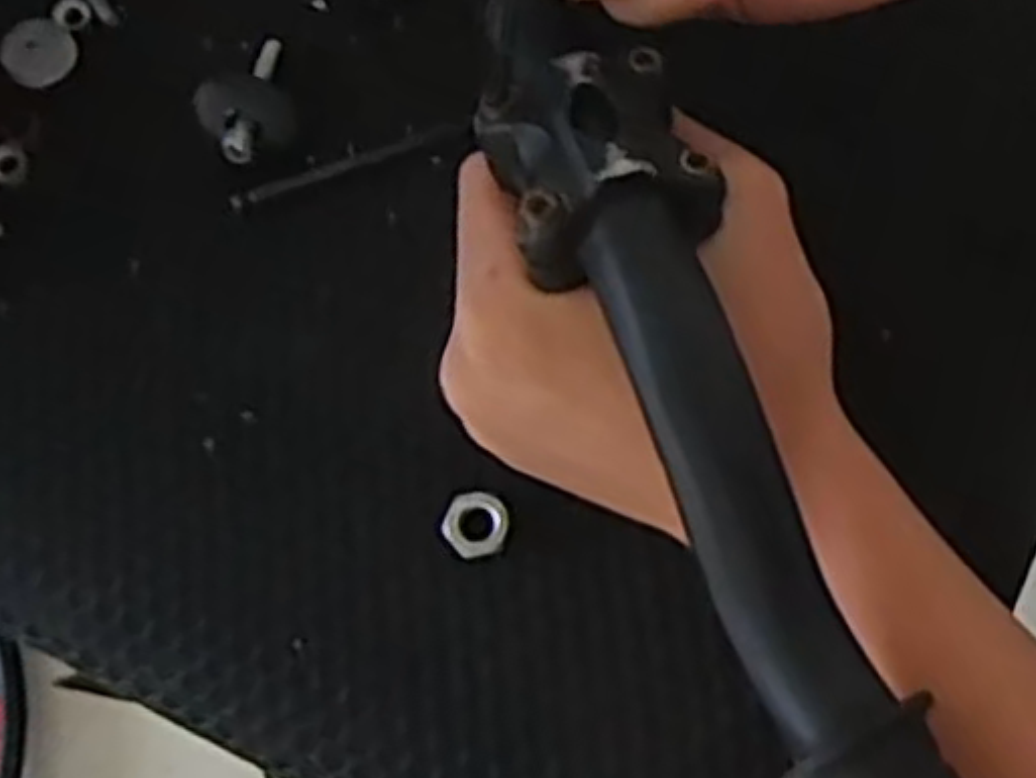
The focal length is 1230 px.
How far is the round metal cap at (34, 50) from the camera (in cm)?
37.8
